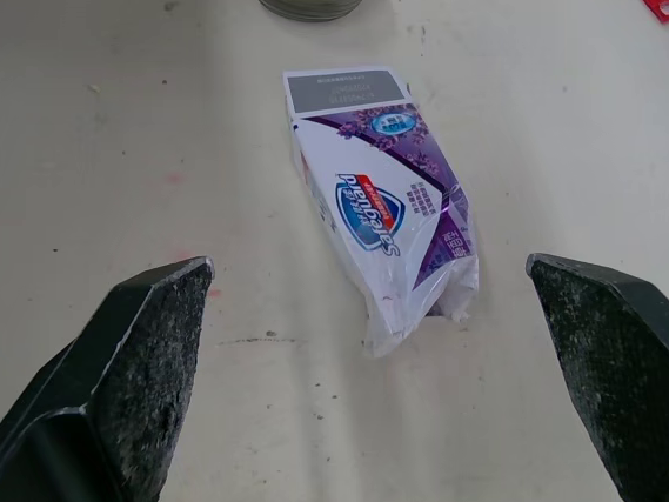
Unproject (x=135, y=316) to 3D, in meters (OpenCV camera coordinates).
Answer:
(-0.029, 0.010, 0.067)

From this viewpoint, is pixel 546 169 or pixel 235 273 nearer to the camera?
pixel 235 273

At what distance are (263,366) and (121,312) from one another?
4.97 inches

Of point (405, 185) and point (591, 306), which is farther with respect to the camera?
point (405, 185)

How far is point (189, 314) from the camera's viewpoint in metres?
0.088

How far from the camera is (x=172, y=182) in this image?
0.668 feet

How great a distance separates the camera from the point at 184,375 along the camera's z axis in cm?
8.4

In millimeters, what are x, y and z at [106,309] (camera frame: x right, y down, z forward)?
(-35, 9, 69)

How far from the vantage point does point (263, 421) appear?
18.1cm

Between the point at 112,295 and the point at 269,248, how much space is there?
5.36 inches

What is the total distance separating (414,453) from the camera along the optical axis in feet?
0.637

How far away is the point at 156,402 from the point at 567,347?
0.248 ft

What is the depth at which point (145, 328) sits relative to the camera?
0.228 feet

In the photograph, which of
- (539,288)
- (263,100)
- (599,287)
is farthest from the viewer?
(263,100)

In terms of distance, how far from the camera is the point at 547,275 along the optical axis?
0.318 ft

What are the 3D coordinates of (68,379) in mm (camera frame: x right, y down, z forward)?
(-34, 17, 59)

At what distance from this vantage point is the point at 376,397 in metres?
0.198

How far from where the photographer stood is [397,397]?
0.200 metres

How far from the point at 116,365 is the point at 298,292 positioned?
143mm

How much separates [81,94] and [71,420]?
19.4cm

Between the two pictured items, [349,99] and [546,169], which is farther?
[546,169]

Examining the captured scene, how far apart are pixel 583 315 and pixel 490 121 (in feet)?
0.721

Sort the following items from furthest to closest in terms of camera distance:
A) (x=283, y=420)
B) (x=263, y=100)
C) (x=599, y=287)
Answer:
(x=263, y=100) > (x=283, y=420) > (x=599, y=287)
